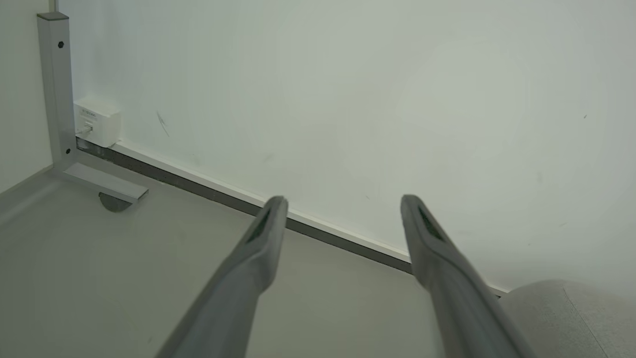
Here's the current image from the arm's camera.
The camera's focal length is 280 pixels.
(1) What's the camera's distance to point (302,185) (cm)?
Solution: 74.8
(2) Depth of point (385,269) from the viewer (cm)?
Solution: 83.6
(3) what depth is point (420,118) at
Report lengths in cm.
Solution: 61.4
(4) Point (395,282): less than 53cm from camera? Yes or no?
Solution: no
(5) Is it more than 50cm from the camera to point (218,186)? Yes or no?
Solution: yes
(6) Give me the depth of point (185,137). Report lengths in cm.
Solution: 72.2
